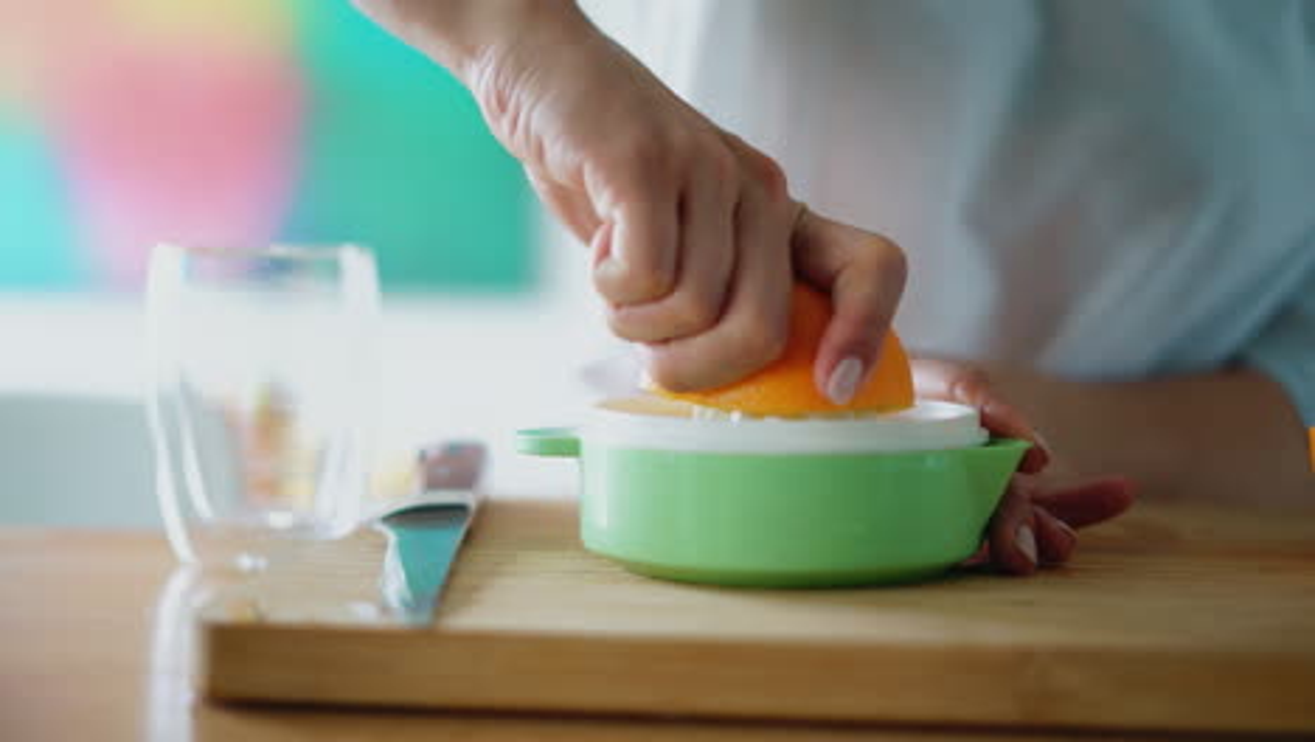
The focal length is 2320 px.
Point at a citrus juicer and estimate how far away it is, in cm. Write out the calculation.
Location: (782, 493)
Opposite edges: (518, 442), (1001, 493)
Span in pixels = sqrt((1001 - 518)**2 + (493 - 442)**2) = 486 px
True span ~ 14.5 cm
Distance = focal length * true span / span in pixels = 2320 * 14.5 / 486 = 69.2 cm
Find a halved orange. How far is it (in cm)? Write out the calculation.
Location: (796, 375)
Opposite edges: (656, 389), (906, 363)
Span in pixels = sqrt((906 - 656)**2 + (389 - 363)**2) = 251 px
True span ~ 7.7 cm
Distance = focal length * true span / span in pixels = 2320 * 7.7 / 251 = 71.2 cm
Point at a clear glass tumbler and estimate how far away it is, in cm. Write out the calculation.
Location: (259, 394)
Opposite edges: (248, 569), (271, 248)
Span in pixels = sqrt((271 - 248)**2 + (569 - 248)**2) = 322 px
True span ~ 11.1 cm
Distance = focal length * true span / span in pixels = 2320 * 11.1 / 322 = 80.0 cm
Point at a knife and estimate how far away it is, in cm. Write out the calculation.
Location: (431, 529)
Opposite edges: (400, 616), (462, 442)
Span in pixels = sqrt((462 - 400)**2 + (616 - 442)**2) = 185 px
True span ~ 6.2 cm
Distance = focal length * true span / span in pixels = 2320 * 6.2 / 185 = 77.8 cm
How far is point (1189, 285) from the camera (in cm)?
100.9
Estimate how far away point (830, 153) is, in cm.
100.6
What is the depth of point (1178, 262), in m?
1.005
